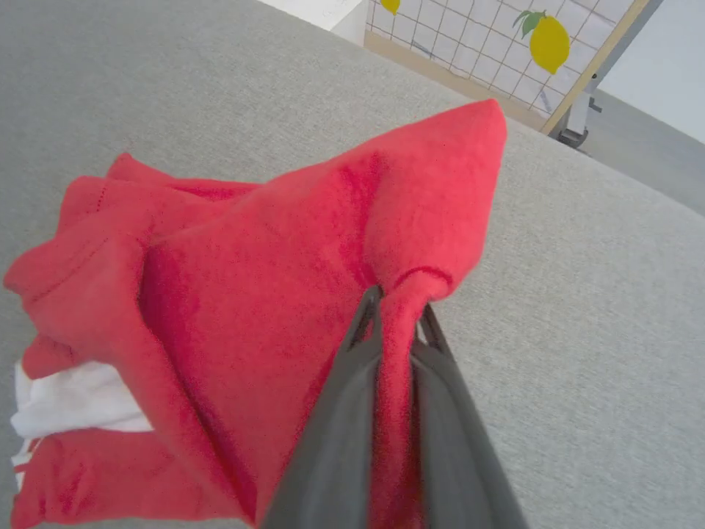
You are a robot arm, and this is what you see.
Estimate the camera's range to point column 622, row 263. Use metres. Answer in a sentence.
The distance from the camera to point column 622, row 263 is 0.257 m.
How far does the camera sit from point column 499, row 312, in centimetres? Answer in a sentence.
Point column 499, row 312 lies at roughly 22.4 cm from the camera.
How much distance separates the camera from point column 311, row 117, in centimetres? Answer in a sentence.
The camera sees point column 311, row 117 at a depth of 27.8 cm.
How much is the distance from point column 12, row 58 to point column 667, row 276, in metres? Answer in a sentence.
Point column 12, row 58 and point column 667, row 276 are 0.518 m apart.
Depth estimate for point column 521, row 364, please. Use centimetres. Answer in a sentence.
Point column 521, row 364 lies at roughly 21.1 cm from the camera.
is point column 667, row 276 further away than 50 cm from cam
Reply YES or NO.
NO.
